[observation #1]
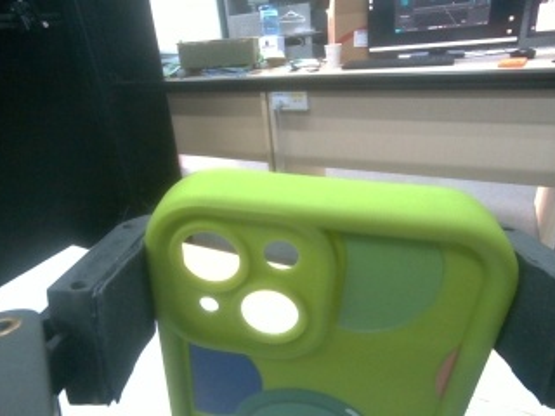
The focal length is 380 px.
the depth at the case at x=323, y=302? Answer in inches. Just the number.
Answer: 3.2
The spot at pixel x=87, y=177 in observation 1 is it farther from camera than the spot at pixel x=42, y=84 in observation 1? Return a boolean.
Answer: True
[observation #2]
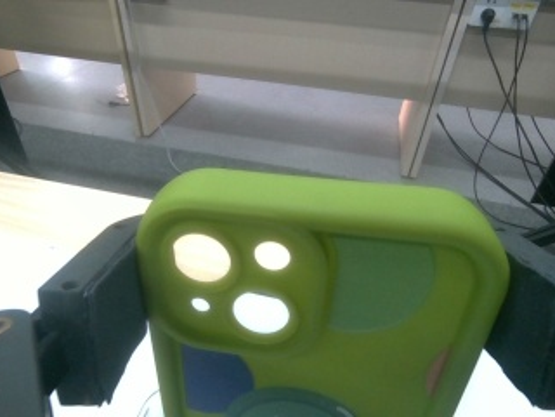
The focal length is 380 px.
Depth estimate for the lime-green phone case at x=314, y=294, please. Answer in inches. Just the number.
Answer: 3.2
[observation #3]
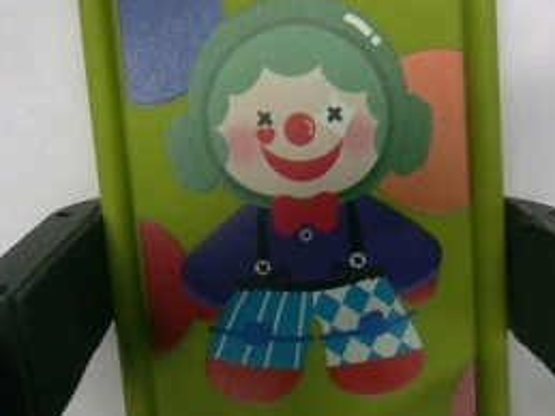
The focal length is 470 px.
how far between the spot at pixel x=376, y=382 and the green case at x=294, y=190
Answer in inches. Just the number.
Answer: 1.5
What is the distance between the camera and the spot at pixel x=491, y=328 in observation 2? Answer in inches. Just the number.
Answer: 3.4
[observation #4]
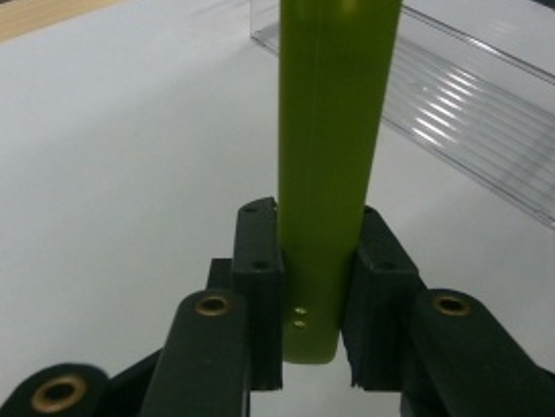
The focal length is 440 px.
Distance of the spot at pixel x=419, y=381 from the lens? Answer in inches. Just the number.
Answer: 2.8
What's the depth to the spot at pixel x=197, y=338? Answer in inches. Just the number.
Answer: 2.5
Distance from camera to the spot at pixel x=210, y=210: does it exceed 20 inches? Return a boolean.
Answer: False
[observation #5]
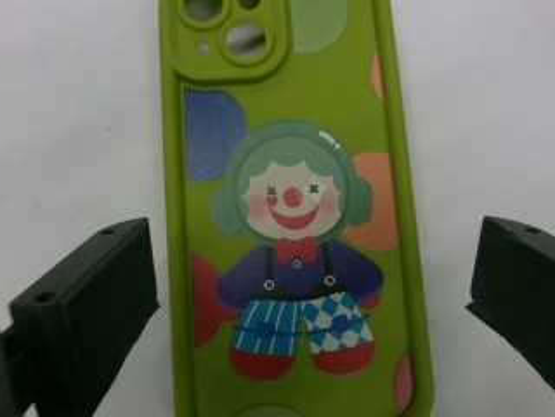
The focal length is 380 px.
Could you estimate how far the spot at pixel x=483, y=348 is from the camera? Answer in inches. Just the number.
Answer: 4.9
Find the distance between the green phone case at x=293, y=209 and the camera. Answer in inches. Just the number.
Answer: 4.6
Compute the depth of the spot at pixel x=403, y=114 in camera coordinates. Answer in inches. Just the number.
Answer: 4.8
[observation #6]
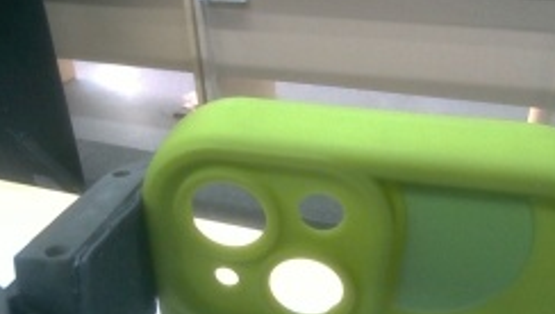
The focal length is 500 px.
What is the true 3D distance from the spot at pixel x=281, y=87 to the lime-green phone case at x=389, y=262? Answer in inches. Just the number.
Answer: 90.5
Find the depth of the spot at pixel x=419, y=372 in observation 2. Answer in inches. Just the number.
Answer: 3.4
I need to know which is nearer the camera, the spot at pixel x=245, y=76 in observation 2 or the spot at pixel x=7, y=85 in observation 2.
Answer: spot at pixel x=245, y=76 in observation 2
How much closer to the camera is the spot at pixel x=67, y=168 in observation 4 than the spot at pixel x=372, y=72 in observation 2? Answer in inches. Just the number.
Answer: 45.1
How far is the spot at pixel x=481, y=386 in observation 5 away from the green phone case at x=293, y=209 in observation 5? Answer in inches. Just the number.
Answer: 3.4
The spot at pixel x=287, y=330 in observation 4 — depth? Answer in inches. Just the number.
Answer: 3.7
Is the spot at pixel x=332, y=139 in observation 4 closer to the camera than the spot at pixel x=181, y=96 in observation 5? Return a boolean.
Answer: True
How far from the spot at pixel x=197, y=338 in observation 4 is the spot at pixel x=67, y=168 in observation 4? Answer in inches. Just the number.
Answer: 8.5
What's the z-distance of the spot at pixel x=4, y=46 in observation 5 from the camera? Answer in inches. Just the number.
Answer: 5.3
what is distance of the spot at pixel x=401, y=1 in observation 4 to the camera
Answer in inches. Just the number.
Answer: 2.4
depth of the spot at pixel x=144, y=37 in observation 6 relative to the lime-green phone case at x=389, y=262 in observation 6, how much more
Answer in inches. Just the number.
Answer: 68.2
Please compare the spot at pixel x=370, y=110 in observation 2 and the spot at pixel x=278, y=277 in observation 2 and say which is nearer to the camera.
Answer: spot at pixel x=278, y=277 in observation 2
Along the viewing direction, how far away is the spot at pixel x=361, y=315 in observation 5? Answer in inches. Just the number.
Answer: 4.4
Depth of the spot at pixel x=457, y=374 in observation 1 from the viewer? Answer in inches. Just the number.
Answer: 3.3
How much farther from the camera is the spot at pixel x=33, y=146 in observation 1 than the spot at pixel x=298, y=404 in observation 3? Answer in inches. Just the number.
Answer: 46.7
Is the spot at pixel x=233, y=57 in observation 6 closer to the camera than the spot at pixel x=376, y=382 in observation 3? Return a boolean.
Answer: False
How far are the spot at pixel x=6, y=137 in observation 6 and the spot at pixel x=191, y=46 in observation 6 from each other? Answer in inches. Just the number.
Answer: 25.6
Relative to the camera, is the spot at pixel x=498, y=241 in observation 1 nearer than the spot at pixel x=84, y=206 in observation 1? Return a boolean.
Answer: True
